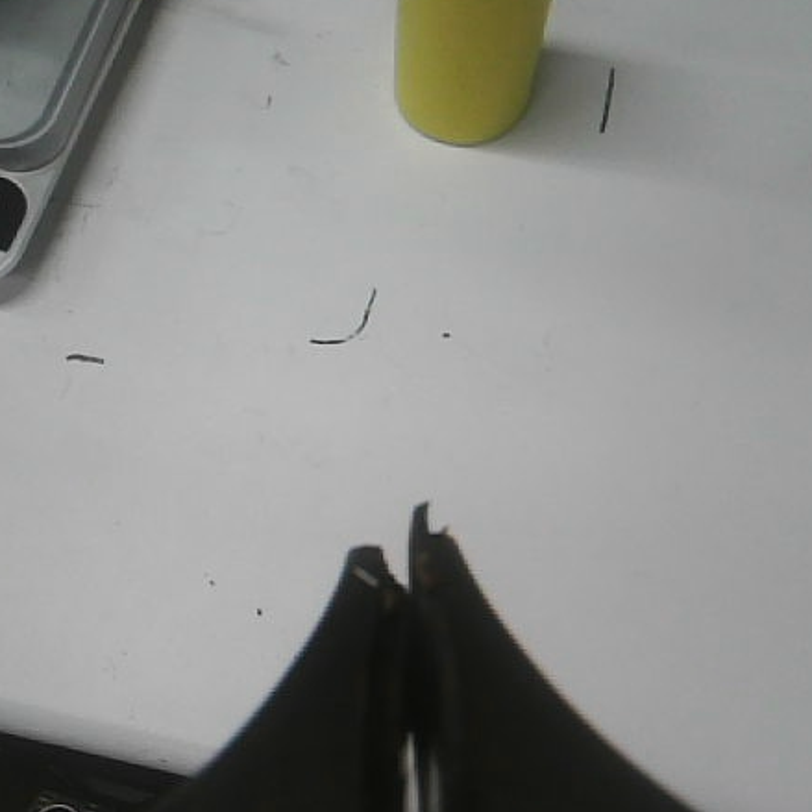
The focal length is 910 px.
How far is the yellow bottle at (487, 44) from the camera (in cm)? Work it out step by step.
True size ≈ 5.9 cm
Opposite edges: (396, 44), (542, 44)
Apparent size = 542 − 396 = 146 px
Depth = focal length × true size / apparent size = 910 × 5.9 / 146 = 36.8 cm
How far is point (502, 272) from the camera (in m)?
0.389
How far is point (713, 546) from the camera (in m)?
0.342
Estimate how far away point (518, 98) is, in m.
0.393
